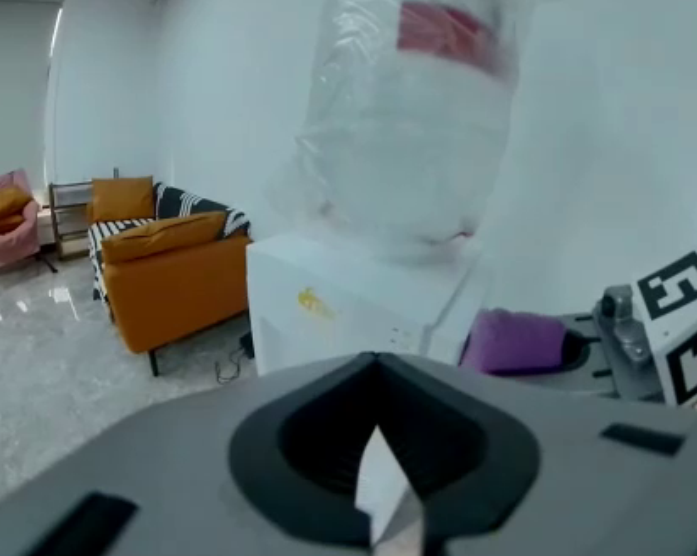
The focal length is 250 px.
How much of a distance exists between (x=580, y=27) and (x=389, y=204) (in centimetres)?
71.2

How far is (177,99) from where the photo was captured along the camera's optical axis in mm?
1477

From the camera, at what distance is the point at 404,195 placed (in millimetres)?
254

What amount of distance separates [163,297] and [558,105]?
151.6cm

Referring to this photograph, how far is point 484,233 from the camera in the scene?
2.052 ft

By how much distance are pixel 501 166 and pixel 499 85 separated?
420 millimetres

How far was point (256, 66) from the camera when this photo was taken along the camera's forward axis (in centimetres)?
93.3

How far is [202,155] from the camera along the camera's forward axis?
140.0 cm

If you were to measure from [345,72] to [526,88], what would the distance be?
0.556 m

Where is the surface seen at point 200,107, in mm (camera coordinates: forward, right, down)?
(1292, -973, -1029)

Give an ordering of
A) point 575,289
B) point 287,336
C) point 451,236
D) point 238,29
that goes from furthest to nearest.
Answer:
point 238,29
point 575,289
point 287,336
point 451,236

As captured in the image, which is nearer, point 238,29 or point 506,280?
point 506,280

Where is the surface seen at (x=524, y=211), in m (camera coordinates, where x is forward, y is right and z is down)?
(0.542, 0.448, -0.158)

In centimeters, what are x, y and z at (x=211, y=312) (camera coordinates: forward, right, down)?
(123.5, -68.4, 18.8)

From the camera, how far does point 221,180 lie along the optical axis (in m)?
1.335

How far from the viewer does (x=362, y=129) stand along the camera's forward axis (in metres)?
0.217

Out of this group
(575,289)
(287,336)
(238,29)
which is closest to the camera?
(287,336)

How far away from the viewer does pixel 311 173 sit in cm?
28.1

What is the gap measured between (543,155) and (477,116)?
1.465 feet

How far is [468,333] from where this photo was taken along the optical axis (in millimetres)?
201

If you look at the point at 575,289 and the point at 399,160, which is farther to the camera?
the point at 575,289

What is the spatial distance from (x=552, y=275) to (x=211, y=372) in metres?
1.417

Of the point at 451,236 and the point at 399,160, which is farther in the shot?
the point at 451,236
